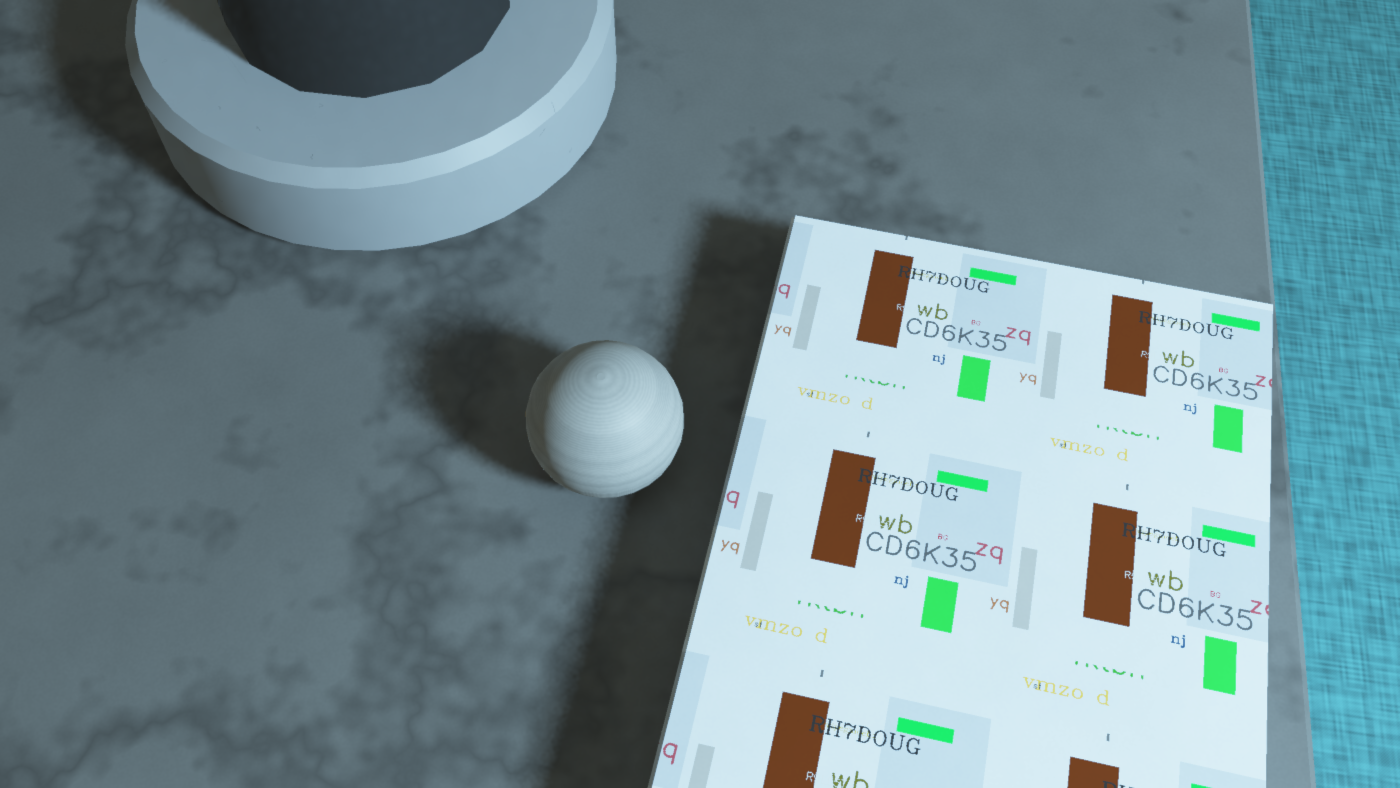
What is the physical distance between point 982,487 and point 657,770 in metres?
0.105

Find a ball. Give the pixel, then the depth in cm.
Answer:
(604, 419), 32.9 cm

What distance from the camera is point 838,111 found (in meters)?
0.432

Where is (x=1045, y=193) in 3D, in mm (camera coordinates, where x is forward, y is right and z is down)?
(415, 104, -60)

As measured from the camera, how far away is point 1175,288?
0.369 meters

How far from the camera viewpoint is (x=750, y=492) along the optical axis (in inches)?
13.19

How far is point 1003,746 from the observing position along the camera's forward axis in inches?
11.91

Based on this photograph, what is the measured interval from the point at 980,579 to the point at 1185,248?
14.1 cm

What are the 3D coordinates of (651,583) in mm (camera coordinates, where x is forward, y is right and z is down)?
(347, -12, 48)

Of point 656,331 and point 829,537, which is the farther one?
point 656,331

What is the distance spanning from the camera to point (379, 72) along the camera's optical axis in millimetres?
380

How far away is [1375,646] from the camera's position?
3.597ft

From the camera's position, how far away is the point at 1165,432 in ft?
1.133

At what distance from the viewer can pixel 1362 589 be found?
3.682 feet

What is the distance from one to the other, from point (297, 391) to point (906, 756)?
189 millimetres

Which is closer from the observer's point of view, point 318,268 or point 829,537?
point 829,537

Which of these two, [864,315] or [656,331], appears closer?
[864,315]

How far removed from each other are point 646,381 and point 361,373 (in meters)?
0.091
